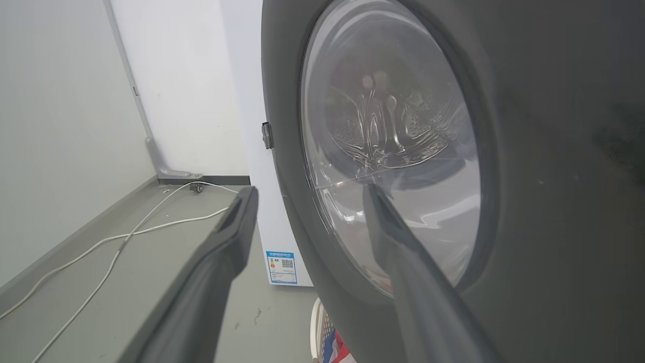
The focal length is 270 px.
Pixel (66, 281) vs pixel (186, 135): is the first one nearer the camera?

yes

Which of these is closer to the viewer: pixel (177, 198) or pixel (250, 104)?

pixel (250, 104)

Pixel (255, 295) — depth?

about 708 millimeters

